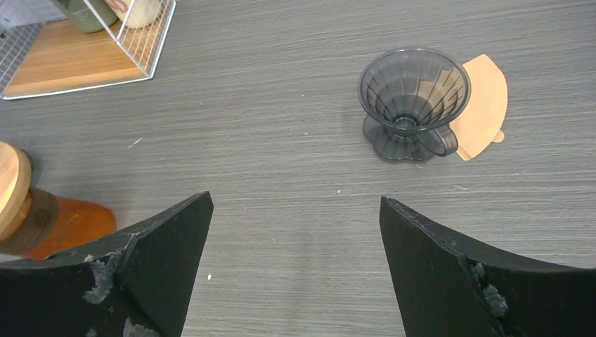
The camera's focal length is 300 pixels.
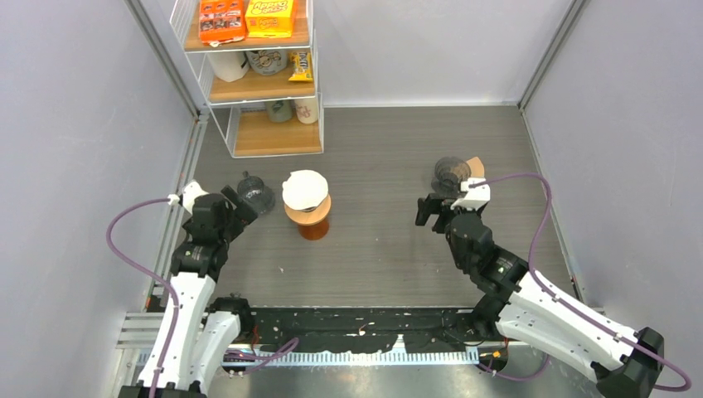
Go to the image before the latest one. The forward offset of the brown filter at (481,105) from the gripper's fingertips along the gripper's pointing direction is 20.8 centimeters.
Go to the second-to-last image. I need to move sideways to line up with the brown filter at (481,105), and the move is 22.1 centimeters to the right.
